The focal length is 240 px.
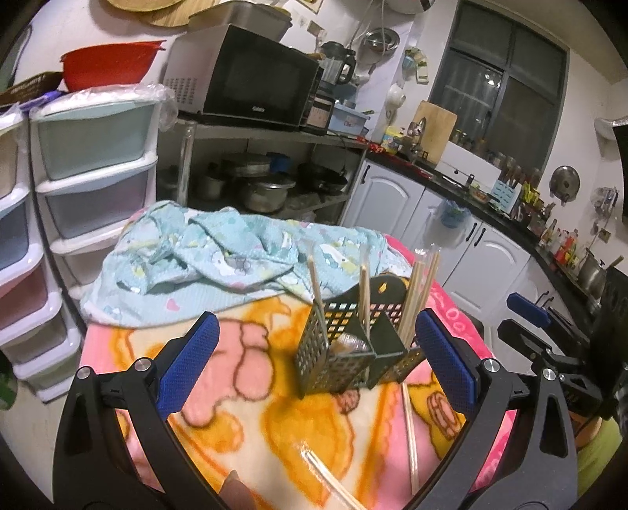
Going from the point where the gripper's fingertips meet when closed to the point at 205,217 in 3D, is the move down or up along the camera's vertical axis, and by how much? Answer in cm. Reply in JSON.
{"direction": "up", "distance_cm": 10.2}

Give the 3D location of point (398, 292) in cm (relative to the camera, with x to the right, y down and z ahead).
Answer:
(11.3, 5.7, 30.6)

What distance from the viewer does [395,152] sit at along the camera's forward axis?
1754 mm

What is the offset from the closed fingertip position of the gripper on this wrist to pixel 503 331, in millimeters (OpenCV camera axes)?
(144, 27, 3)

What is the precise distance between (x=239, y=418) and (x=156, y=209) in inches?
18.64

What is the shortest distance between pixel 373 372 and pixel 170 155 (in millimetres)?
974

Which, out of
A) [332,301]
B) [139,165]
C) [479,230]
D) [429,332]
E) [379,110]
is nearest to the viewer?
[429,332]

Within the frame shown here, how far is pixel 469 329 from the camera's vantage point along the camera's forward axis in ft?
1.608

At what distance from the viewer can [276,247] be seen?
0.453 m

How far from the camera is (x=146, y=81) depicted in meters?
0.516

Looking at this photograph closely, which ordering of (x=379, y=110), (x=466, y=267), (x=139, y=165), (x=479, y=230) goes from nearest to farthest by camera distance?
(x=139, y=165), (x=479, y=230), (x=466, y=267), (x=379, y=110)

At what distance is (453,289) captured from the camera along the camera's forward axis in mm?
1389

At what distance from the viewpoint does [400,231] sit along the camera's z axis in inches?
57.96

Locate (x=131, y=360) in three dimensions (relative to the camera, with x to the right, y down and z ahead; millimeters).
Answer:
(-240, 146, 226)

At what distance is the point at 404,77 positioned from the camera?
4.871 ft

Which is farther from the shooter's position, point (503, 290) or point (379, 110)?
point (379, 110)

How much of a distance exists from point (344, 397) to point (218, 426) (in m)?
0.174

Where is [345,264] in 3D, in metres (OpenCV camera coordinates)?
(0.069, 0.033, 0.526)

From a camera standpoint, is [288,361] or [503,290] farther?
[503,290]

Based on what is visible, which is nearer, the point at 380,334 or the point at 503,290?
the point at 380,334

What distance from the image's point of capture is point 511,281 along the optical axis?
1135mm

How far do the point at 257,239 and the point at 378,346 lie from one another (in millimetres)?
295

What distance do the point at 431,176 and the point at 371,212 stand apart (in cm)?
46.0

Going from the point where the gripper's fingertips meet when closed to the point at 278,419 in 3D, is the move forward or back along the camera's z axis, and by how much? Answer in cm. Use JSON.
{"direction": "forward", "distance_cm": 11.1}

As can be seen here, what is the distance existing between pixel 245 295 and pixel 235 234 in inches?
5.61

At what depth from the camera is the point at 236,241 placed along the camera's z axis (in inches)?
17.74

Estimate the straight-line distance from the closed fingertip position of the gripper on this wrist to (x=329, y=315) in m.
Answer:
0.175
